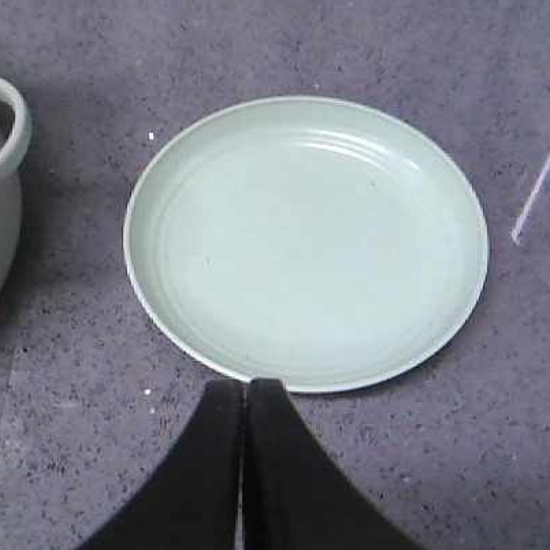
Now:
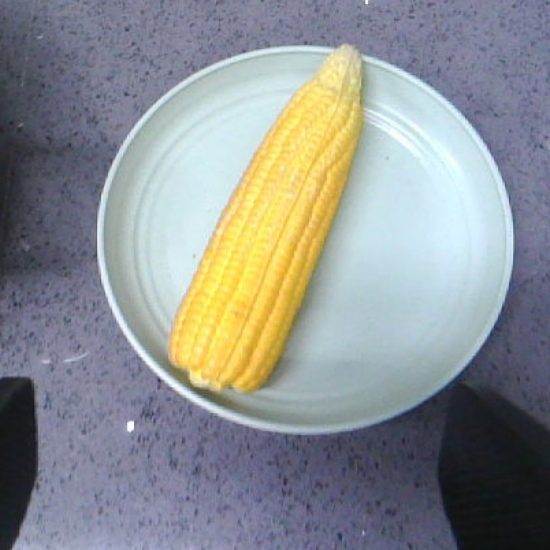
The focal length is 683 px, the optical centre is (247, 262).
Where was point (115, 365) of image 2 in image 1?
[137, 359]
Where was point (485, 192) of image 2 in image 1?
[456, 199]
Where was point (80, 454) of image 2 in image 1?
[104, 438]
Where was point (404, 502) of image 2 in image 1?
[412, 468]
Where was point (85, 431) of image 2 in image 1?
[109, 417]
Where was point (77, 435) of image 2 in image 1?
[101, 421]
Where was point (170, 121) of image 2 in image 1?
[184, 154]
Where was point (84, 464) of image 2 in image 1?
[108, 446]
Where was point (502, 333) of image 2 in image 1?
[486, 320]
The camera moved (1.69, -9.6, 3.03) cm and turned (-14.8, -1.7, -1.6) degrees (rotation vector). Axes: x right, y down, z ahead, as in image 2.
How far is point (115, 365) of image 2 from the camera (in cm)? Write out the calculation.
Match in image 1: (137, 359)
Lens distortion: small
Without the rotation = (137, 359) rotated by (14.8, 1.7, 1.6) degrees = (158, 179)
Disparity in y = 179 - 365 = -186 px
Pixels from centre = 179 - 262 = -83 px
Depth = (focal length · move down - pixels from centre · move ahead) / disparity = (683 · (-9.6) - (-83) · 3.03) / (-186) = (-6556.8 - (-251.49)) / (-186) = -6305.31 / (-186) = 33.9 cm
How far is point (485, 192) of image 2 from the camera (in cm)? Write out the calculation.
Match in image 1: (456, 199)
Lens distortion: small
Without the rotation = (456, 199) rotated by (14.8, 1.7, 1.6) degrees = (496, 18)
Disparity in y = 18 - 192 = -174 px
Pixels from centre = 18 - 262 = -244 px
Depth = (focal length · move down - pixels from centre · move ahead) / disparity = (683 · (-9.6) - (-244) · 3.03) / (-174) = (-6556.8 - (-739.32)) / (-174) = -5817.48 / (-174) = 33.4 cm
